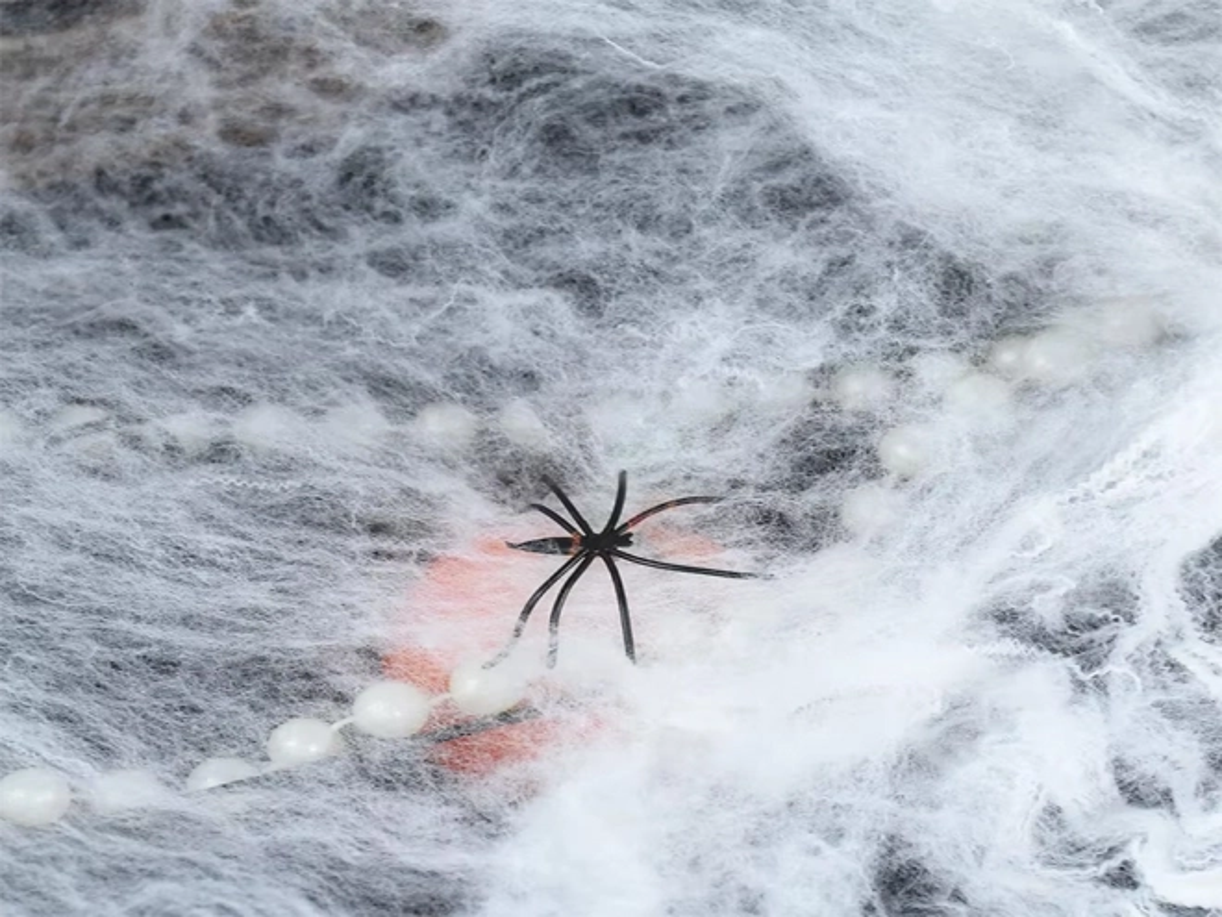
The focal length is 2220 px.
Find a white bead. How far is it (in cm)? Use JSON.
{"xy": [391, 710], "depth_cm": 36.3}
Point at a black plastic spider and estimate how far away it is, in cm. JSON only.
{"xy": [589, 552], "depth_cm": 35.9}
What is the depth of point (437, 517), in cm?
38.4
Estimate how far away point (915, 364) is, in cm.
39.2
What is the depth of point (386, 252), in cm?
42.0
